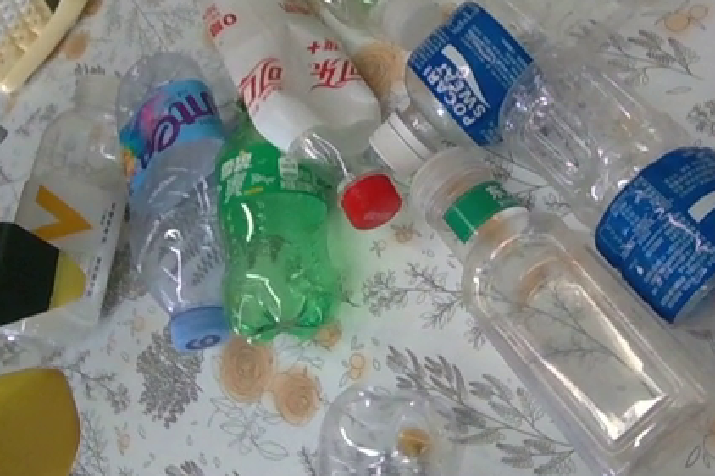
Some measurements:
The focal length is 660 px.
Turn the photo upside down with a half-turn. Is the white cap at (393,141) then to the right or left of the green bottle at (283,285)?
left
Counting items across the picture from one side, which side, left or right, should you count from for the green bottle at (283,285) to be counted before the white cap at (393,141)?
left
